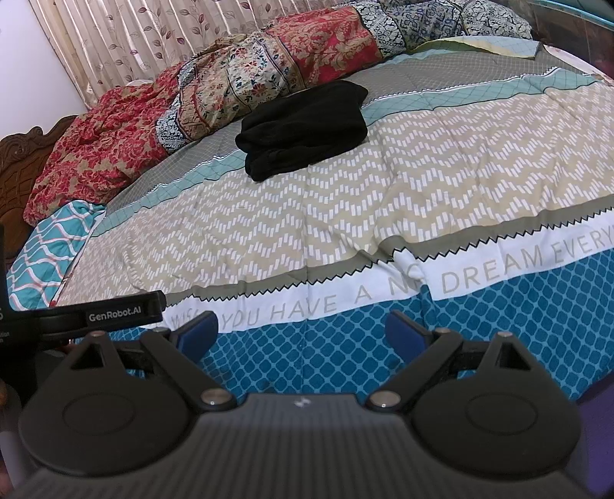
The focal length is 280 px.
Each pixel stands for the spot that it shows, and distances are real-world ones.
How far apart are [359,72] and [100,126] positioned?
39.43 inches

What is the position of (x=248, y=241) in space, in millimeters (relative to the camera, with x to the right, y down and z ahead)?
(-66, -6, 364)

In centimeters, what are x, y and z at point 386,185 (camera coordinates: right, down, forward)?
(10.2, -7.2, 32.0)

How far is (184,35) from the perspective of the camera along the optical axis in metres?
1.013

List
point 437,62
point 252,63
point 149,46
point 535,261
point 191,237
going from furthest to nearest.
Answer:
point 149,46
point 252,63
point 437,62
point 191,237
point 535,261

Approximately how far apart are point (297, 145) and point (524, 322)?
380mm

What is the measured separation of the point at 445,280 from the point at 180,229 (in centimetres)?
40.4

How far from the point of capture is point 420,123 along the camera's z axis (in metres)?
0.367

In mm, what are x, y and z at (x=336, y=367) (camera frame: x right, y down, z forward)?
(28, 91, 201)

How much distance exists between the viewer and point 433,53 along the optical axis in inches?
21.94

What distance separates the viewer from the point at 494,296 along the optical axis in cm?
17.8

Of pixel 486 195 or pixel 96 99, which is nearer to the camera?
pixel 486 195

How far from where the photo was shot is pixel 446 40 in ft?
1.742

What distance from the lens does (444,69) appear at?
48.2cm

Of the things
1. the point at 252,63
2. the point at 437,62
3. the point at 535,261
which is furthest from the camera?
the point at 252,63

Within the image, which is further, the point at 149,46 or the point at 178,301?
the point at 149,46

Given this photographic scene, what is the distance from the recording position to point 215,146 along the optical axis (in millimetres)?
641

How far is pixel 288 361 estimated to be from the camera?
0.730 feet

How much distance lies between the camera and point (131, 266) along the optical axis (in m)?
0.422

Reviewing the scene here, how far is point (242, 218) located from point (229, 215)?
0.089ft

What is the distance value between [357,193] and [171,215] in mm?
352

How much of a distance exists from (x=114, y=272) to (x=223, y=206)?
25.0cm

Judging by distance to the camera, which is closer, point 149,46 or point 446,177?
point 446,177
